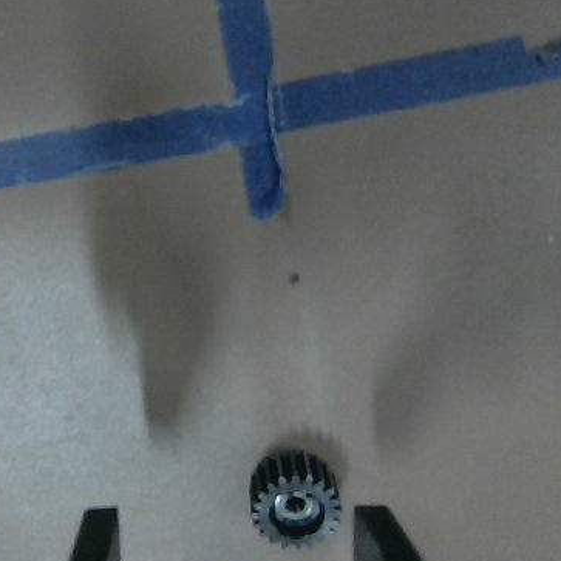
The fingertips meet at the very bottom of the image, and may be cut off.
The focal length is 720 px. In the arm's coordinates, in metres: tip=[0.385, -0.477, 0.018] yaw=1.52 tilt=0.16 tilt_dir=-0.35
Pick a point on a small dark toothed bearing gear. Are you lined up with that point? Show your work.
Small dark toothed bearing gear: pixel (294, 487)
Where the gripper would land: (233, 488)
Offset right in the image ≈ 0.015 m
Offset up in the image ≈ 0.005 m
Image right, in the arm's axes = (cos(yaw), sin(yaw)) = (cos(1.52), sin(1.52)) = (0.051, 0.999)
Image up, in the arm's axes = (-sin(yaw), cos(yaw)) = (-0.999, 0.051)
Move = offset right * image right + offset up * image up = 0.015 * (0.051, 0.999) + 0.005 * (-0.999, 0.051) = (-0.004, 0.015) m
New position = tip + move = (0.385, -0.477) + (-0.004, 0.015) = (0.381, -0.462) m
Length of the move = sqrt((-0.004)^2 + 0.015^2) = 0.016 m
Lined up (within 0.02 m)? 0.016 < 0.02, so yes
